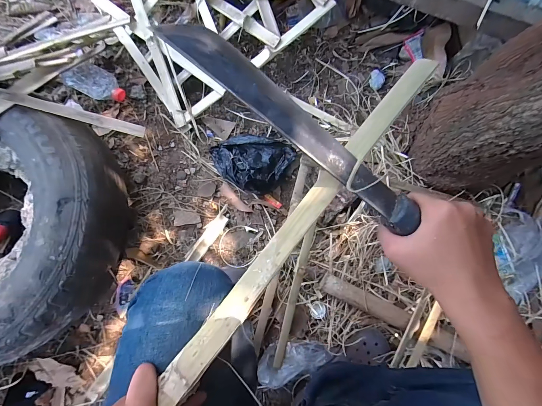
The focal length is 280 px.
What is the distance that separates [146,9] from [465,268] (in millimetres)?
1005

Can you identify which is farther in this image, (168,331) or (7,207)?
(7,207)

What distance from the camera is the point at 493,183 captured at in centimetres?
69.9

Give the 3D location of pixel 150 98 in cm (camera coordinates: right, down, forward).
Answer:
(-35.4, -30.8, 80.7)

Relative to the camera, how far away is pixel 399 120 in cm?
76.9

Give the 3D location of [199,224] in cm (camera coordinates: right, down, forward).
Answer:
(-18.8, 5.7, 72.8)

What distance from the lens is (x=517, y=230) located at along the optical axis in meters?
0.693

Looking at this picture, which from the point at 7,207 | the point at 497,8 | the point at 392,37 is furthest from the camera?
the point at 392,37

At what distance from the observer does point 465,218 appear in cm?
24.8

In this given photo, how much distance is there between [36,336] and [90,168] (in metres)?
0.326

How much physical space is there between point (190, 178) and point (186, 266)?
0.497m

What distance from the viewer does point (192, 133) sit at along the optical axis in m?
0.775

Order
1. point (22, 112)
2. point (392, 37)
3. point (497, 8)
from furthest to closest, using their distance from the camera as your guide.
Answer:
point (392, 37)
point (497, 8)
point (22, 112)

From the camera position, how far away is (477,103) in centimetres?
51.9

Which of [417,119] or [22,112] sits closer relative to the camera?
[22,112]

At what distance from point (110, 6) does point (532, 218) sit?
1284 millimetres

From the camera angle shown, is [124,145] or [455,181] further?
[124,145]

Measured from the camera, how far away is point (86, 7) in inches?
34.88

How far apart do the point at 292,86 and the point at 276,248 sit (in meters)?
0.690

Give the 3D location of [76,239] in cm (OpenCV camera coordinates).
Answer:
(-36.4, 6.8, 51.4)

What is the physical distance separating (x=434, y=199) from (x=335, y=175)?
0.319 feet

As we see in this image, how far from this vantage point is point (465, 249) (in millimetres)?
244

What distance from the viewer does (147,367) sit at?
0.788 ft
